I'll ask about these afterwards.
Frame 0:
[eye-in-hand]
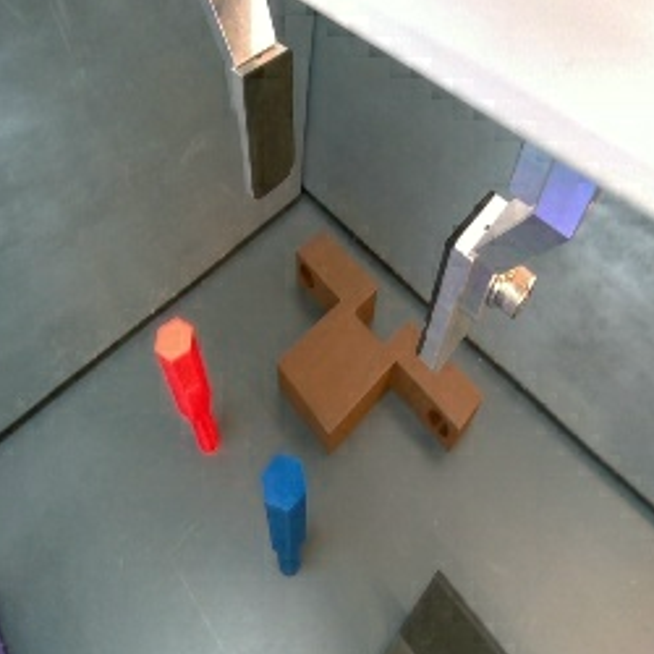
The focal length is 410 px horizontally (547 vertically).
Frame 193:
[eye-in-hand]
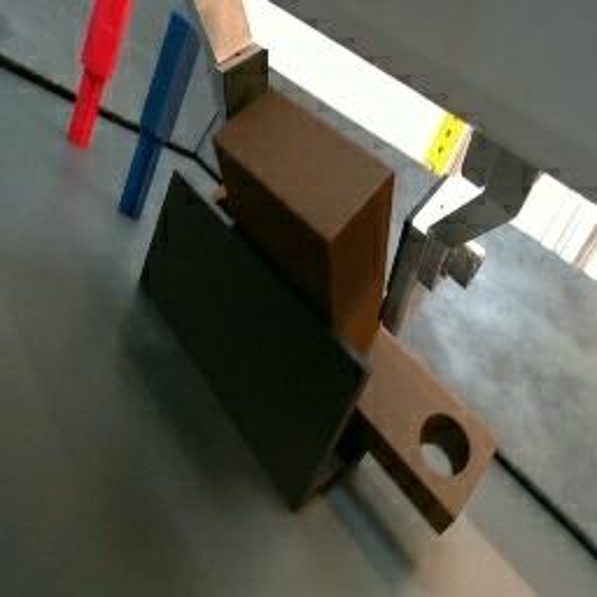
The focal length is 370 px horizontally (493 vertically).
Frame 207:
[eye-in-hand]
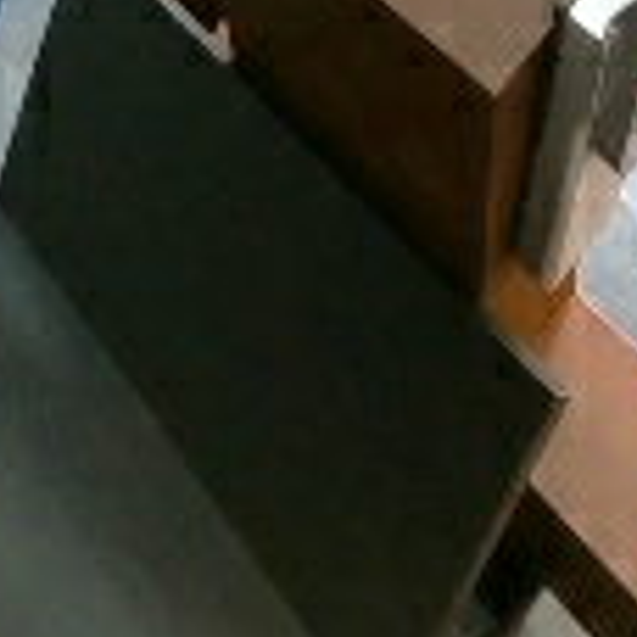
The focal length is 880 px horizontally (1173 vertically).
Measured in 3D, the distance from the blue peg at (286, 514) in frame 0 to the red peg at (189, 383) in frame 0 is 3.7 inches.
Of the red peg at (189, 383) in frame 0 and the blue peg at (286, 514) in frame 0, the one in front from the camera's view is the blue peg.
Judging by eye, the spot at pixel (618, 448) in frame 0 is 11.8 inches from the camera.
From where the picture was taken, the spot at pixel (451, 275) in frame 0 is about 4.6 inches away.
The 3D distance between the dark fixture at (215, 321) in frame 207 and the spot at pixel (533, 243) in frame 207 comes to 2.3 inches.
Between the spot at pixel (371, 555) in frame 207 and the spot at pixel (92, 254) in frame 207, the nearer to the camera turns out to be the spot at pixel (371, 555) in frame 207.
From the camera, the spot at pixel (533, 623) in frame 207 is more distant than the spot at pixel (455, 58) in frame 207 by 3.2 inches.
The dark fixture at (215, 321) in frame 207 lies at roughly 6.1 inches from the camera.
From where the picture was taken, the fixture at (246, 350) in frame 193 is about 5.8 inches away.
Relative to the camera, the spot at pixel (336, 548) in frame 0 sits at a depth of 10.9 inches.
